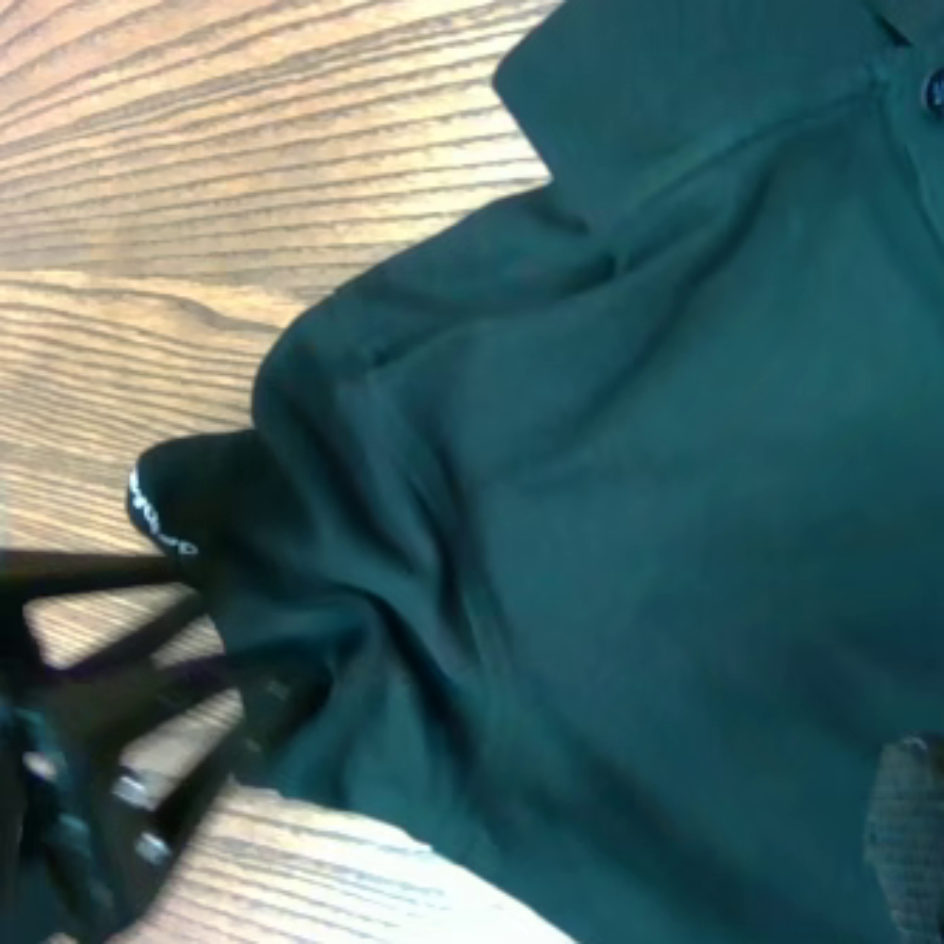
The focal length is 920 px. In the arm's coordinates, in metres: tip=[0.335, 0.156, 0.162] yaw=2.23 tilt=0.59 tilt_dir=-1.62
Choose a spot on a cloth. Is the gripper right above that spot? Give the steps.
Cloth: pixel (806, 456)
Spot straight below the gripper: (736, 540)
Offset right in the image ≈ 0.017 m
Offset up in the image ≈ 0.024 m
Image right, in the arm's axes = (cos(yaw), sin(yaw)) = (cos(2.23), sin(2.23)) = (-0.612, 0.790)
Image up, in the arm's axes = (-sin(yaw), cos(yaw)) = (-0.790, -0.612)
Move = offset right × image right + offset up × image up = 0.017 × (-0.612, 0.790) + 0.024 × (-0.790, -0.612) = (-0.029, -0.001) m
Goal = tip + move = (0.335, 0.156) + (-0.029, -0.001) = (0.306, 0.155) m
Length of the move = √((-0.029)² + (-0.001)²) = 0.029 m
Lined up (within 0.02 m)? 0.029 ≥ 0.02, so no
